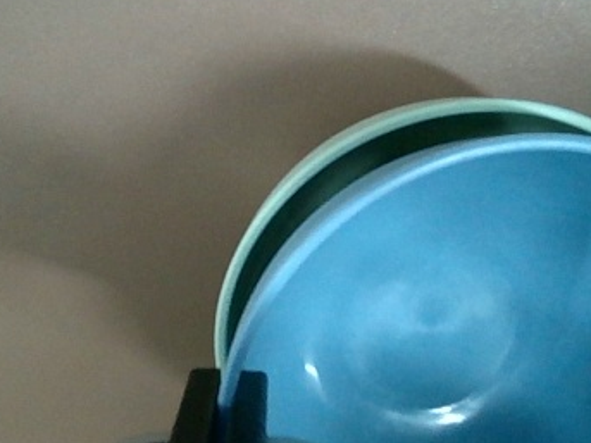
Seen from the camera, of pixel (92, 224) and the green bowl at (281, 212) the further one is pixel (92, 224).
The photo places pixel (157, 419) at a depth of 10.0 in.
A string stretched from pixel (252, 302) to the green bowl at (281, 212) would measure 2.1 in.
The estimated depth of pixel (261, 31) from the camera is 7.9 in.
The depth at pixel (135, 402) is 9.8 in.
